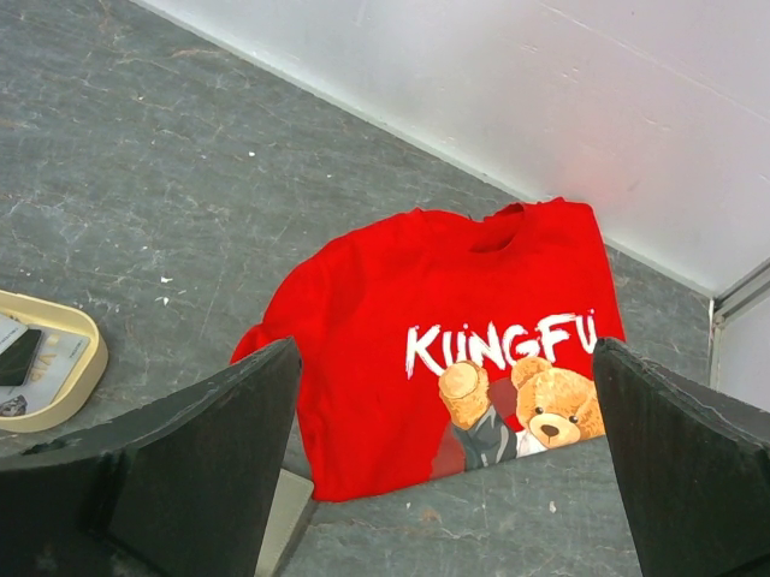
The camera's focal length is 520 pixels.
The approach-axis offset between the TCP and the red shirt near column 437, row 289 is 30 cm.
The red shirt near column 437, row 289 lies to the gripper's left.
